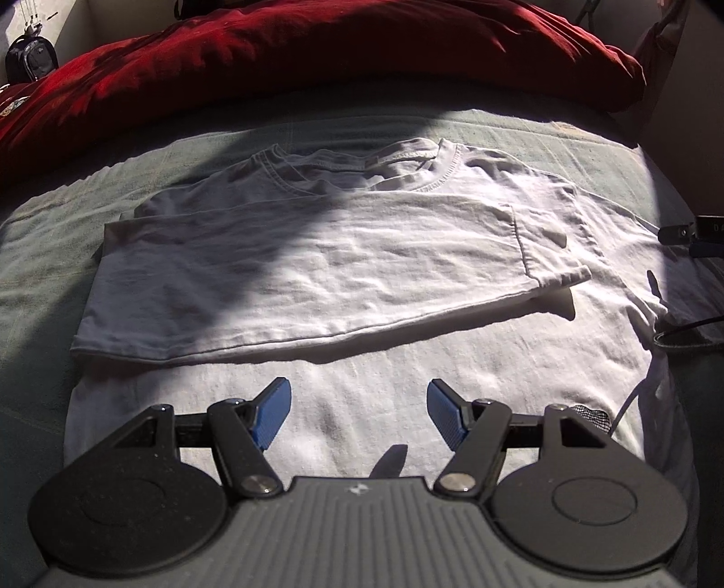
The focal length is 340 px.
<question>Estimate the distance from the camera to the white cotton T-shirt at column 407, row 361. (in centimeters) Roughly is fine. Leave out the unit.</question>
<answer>19</answer>
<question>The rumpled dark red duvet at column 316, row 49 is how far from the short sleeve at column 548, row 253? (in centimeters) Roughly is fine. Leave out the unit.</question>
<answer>39</answer>
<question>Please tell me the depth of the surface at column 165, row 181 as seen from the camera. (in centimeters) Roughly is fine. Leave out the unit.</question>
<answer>31</answer>
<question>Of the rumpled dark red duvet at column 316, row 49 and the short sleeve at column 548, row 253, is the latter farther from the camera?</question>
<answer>No.</answer>
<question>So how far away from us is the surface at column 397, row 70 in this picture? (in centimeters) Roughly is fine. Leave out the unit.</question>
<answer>40</answer>
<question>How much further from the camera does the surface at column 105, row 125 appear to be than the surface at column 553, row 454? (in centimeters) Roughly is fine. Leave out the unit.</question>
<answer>30</answer>
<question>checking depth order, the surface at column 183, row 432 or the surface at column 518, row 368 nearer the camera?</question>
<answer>surface at column 183, row 432</answer>
